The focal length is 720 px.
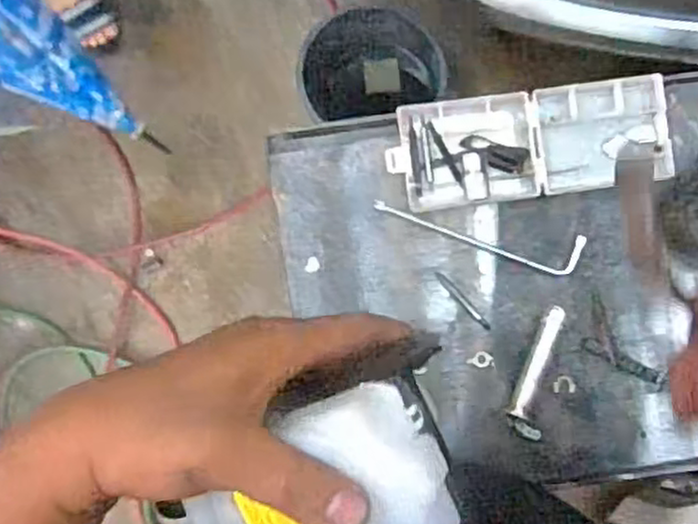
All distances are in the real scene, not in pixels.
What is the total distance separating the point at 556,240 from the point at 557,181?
0.158 feet

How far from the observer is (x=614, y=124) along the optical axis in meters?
0.580

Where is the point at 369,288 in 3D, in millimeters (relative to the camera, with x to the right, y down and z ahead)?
(21, 23, 597)

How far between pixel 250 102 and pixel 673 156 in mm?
1110

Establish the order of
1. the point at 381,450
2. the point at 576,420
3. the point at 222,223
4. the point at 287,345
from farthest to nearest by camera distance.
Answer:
1. the point at 222,223
2. the point at 576,420
3. the point at 287,345
4. the point at 381,450

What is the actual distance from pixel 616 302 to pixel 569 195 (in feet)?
0.321

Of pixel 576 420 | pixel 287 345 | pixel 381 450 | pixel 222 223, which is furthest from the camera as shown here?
pixel 222 223

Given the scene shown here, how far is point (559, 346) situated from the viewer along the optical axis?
1.884 ft

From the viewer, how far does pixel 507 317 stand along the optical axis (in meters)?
0.580

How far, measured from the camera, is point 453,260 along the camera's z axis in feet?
1.934

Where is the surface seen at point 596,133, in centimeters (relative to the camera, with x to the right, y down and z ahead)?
(20.9, -10.7, 58.1)

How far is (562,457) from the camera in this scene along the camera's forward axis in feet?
1.835

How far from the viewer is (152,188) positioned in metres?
1.553

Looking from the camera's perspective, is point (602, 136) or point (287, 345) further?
point (602, 136)

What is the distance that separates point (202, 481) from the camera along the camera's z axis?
11.30 inches

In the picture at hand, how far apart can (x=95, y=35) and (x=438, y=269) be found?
1.232 metres

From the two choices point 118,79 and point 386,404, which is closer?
point 386,404

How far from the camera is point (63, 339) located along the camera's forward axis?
1547 mm

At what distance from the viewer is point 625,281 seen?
570mm

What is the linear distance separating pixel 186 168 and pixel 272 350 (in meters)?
1.238

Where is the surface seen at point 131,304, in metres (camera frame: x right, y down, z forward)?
(-0.417, 0.091, 1.517)

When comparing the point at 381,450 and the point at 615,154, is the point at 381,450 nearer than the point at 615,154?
Yes

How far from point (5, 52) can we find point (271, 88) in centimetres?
60.4
